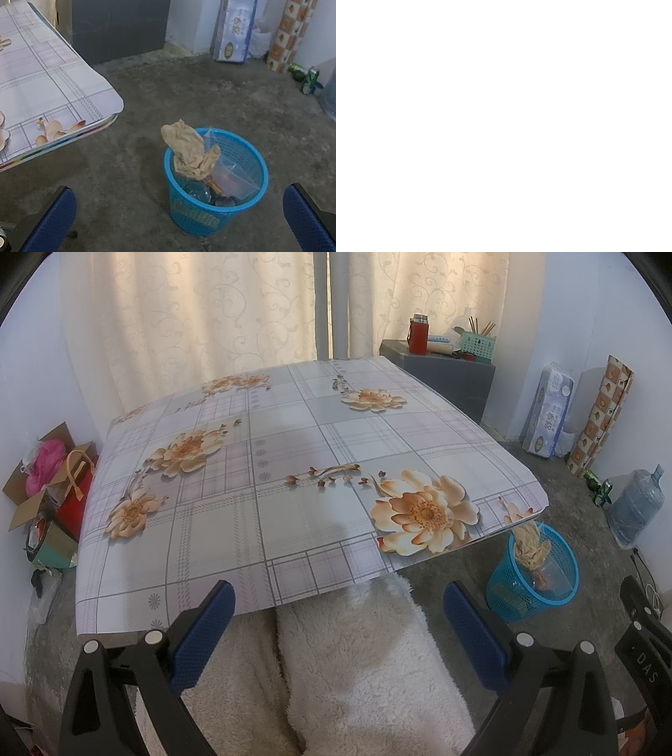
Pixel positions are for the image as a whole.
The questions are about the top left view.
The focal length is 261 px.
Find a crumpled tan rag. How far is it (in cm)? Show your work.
Pixel: (191, 148)
Edge pixels: (160, 133), (212, 169)
Size in pixels = √((212 − 160)² + (169 − 133)²) = 63 px
True size ≈ 13.5 cm
Distance from the camera = focal length × true size ÷ size in pixels = 261 × 13.5 ÷ 63 = 55.9 cm
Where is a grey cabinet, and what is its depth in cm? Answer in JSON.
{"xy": [116, 19], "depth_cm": 105.9}
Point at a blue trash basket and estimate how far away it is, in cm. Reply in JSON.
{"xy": [215, 211], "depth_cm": 45.2}
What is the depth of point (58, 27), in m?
1.077
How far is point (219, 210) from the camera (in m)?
0.450
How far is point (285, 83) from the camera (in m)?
1.275
